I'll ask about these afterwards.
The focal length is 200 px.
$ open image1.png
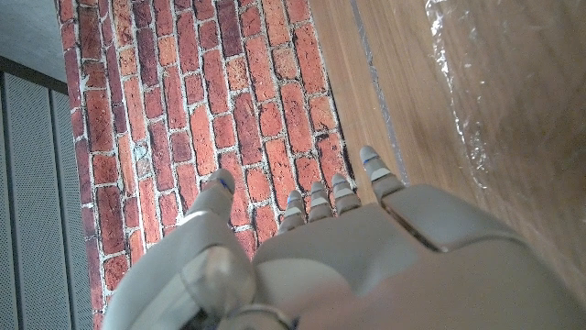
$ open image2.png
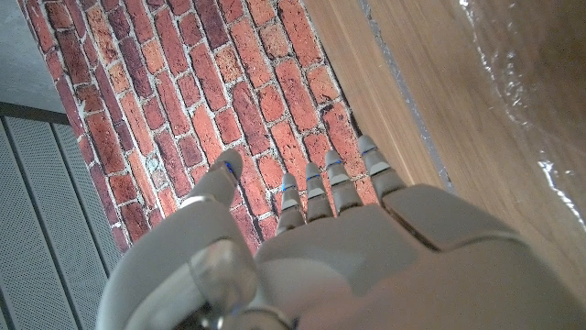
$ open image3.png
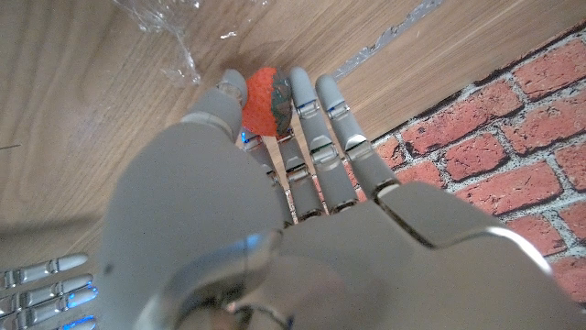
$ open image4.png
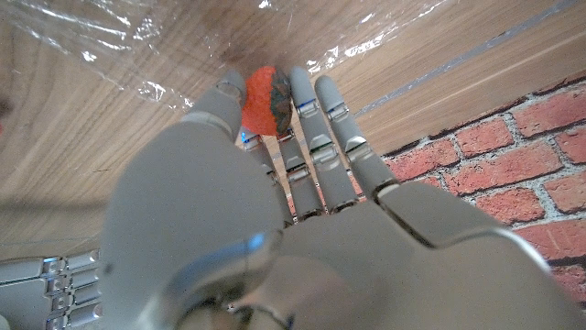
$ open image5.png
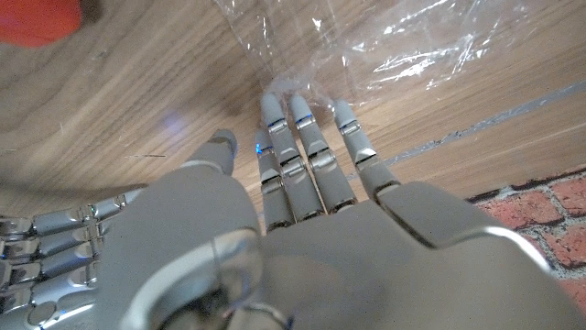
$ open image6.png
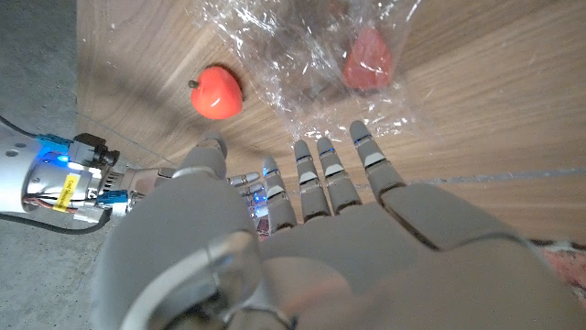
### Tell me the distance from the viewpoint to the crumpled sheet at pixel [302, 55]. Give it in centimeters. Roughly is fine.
about 21 centimeters

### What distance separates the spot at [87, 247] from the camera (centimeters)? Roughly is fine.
about 63 centimeters

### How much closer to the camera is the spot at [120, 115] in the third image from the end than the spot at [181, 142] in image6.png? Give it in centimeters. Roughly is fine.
30 centimeters

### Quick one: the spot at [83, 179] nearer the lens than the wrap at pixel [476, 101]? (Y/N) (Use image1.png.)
N

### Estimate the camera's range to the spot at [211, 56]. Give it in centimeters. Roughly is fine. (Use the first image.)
about 60 centimeters

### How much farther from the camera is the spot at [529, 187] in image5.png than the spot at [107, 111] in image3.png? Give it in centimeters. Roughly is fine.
23 centimeters

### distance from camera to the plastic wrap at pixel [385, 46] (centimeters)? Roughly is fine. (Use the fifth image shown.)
about 15 centimeters

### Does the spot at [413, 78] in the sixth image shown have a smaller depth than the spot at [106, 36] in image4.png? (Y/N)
N

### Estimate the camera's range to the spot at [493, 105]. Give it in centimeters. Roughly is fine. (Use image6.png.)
about 20 centimeters

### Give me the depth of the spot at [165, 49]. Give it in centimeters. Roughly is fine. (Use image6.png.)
about 25 centimeters

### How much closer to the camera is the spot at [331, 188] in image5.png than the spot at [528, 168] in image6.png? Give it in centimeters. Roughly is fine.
15 centimeters

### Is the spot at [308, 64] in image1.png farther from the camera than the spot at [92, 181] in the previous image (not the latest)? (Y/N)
Y

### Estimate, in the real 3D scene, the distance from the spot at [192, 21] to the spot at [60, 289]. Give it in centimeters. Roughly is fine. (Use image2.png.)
about 134 centimeters

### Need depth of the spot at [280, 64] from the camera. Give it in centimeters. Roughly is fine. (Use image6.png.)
about 22 centimeters

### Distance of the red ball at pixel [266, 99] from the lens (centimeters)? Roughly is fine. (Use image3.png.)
about 13 centimeters

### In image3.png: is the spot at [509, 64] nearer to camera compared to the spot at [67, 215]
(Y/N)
N

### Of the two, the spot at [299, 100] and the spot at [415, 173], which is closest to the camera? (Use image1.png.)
the spot at [415, 173]

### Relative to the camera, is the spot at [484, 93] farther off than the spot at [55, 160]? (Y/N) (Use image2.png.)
N

